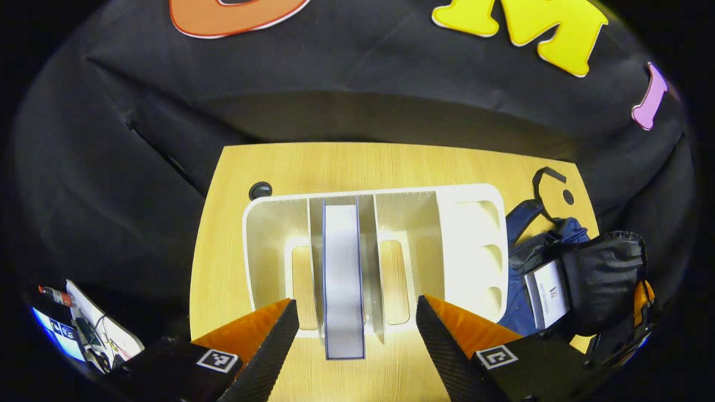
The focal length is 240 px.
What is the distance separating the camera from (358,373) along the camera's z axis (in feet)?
1.013

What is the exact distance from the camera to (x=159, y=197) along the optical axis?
525 millimetres

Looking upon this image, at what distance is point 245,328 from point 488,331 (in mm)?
122

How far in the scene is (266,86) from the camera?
0.359m

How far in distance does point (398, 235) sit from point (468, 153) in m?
0.318

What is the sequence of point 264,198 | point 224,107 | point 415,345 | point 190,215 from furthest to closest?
1. point 190,215
2. point 224,107
3. point 415,345
4. point 264,198

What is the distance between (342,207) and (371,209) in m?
0.082

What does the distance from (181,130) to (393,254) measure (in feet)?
2.004

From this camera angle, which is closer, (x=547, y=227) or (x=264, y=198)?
(x=264, y=198)

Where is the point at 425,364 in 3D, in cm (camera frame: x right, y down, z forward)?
(12.8, 34.4, 31.7)

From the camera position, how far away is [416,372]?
0.310 metres

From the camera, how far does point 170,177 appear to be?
0.551 m

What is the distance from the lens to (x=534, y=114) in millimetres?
362

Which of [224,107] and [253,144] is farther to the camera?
[253,144]

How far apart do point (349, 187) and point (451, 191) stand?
0.797ft

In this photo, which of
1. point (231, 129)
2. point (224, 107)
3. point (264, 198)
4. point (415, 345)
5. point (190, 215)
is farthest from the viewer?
point (190, 215)

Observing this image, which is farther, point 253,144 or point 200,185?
point 200,185

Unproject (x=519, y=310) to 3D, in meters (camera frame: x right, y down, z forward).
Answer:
(0.334, 0.253, 0.343)

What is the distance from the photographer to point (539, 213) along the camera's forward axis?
1.447 ft

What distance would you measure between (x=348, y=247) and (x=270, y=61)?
0.360 meters

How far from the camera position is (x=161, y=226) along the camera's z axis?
1.822 ft

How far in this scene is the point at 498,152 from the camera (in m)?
0.546

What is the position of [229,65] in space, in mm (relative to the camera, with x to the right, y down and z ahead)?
(-225, -274, 299)
